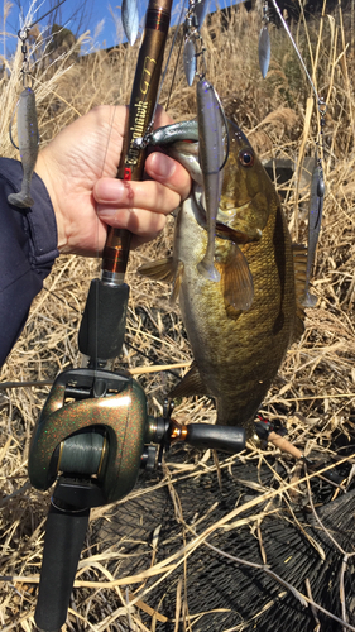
### Longest side of the fishing lure at <25, 132> — how long? (Unit: meters) Number only.
0.091

### From this vantage point, how far off is the fishing lure at <25, 132>? (Unit: meters) Number only.
0.327

### Estimate the camera's range to the smallmouth bass. (Unit: meters) Number only.
0.443

